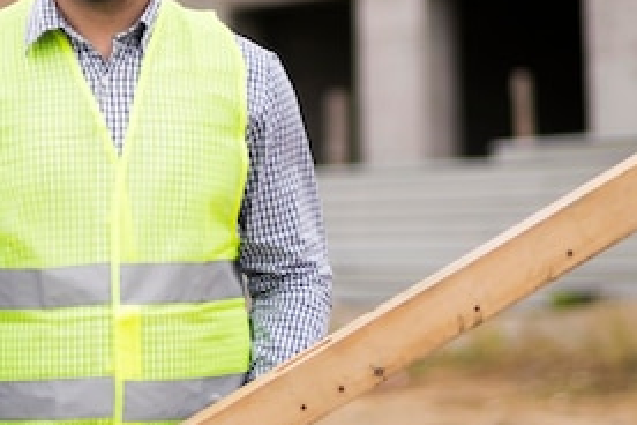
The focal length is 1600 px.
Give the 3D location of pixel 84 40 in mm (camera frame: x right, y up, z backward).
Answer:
(-372, 274, -2559)

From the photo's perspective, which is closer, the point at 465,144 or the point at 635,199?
the point at 635,199

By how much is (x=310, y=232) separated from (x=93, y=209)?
1.32ft

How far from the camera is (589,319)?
509 inches

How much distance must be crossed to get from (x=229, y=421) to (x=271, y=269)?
361mm

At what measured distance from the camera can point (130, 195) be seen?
8.14 feet

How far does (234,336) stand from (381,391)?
34.1ft

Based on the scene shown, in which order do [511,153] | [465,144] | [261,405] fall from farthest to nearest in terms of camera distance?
[465,144]
[511,153]
[261,405]

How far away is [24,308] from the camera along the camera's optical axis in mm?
2463

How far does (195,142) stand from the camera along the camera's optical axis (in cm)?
253

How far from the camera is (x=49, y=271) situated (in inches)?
96.7

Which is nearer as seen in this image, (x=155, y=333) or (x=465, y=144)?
(x=155, y=333)

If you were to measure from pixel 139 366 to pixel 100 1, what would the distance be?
22.8 inches

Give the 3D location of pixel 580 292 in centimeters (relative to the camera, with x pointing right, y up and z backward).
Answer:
(220, -67, -1340)

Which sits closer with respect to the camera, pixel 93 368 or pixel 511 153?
pixel 93 368

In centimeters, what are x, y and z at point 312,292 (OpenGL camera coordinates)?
(-1, -13, -267)

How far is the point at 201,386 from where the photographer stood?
252 cm

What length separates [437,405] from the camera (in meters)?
11.8

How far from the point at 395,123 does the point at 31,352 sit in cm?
1480

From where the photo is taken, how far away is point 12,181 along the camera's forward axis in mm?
2460

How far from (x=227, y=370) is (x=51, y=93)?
0.52 metres

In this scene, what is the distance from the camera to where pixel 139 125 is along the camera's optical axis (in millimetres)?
2514

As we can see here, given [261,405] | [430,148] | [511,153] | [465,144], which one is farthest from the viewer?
[465,144]
